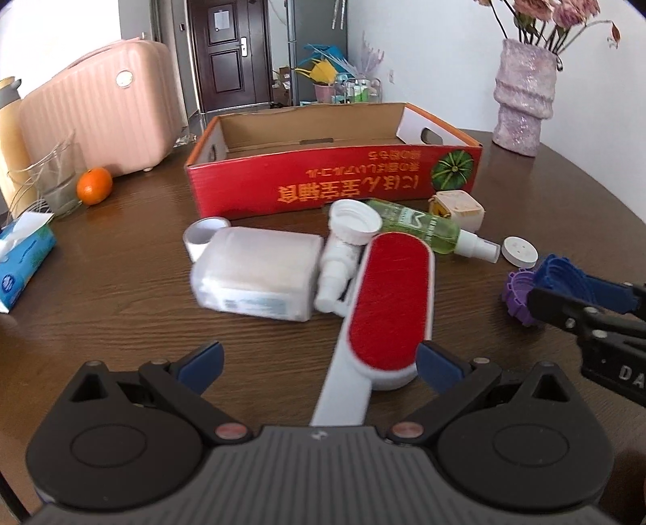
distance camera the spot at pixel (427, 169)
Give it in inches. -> Maybe 12.0 inches.
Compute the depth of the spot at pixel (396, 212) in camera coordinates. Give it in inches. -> Close to 10.2 inches.
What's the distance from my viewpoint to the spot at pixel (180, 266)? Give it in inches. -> Looks like 10.2 inches.
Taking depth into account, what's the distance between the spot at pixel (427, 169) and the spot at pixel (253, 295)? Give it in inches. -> approx 9.2 inches
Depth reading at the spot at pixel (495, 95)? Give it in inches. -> 18.3 inches, roughly.
